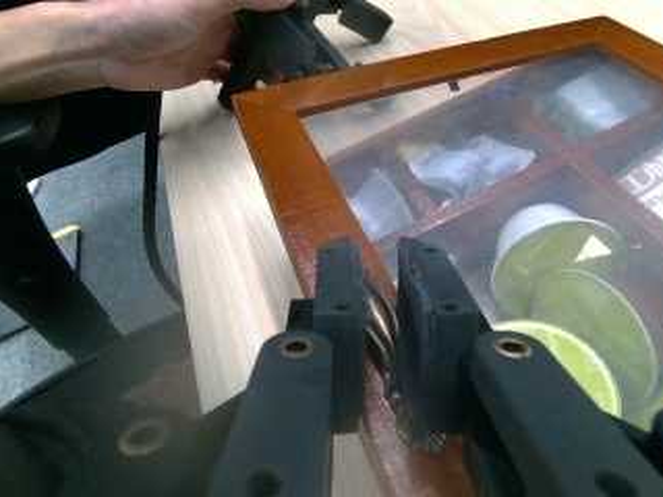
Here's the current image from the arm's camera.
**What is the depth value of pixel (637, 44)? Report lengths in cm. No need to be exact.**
Approximately 23 cm

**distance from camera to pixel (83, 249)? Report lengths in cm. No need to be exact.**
Approximately 153 cm

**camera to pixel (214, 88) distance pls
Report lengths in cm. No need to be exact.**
Approximately 42 cm

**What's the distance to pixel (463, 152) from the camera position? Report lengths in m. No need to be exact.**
Approximately 0.20 m

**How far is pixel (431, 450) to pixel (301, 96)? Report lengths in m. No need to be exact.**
Approximately 0.17 m

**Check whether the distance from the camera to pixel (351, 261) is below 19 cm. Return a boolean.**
True

